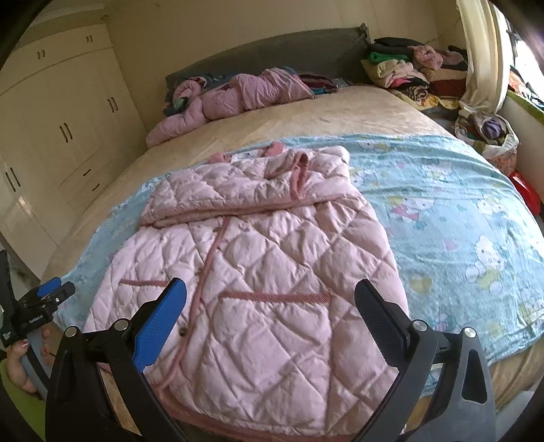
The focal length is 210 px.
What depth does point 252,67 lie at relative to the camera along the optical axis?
1578 mm

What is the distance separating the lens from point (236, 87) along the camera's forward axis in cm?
124.2

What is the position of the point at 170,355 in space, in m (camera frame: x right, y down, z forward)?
(-0.132, 0.175, 0.211)

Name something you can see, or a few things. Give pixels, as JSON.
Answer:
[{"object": "blue cartoon blanket", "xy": [459, 221]}]

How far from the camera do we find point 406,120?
0.641 m

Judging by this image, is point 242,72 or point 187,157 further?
point 242,72

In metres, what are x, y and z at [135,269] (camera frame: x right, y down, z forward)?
(-0.266, 0.093, 0.342)

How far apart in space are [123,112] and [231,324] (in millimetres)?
3002

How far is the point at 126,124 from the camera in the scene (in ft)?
6.682

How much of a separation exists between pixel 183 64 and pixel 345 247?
8.504ft

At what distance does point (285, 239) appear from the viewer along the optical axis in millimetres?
310

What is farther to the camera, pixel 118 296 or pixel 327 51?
pixel 327 51

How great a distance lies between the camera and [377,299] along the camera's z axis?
3.21 inches

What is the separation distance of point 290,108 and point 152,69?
2.122 metres

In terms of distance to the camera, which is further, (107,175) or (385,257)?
(107,175)

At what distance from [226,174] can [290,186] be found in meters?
0.161

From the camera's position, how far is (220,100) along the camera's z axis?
1.285m

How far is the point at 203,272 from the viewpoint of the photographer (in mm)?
300
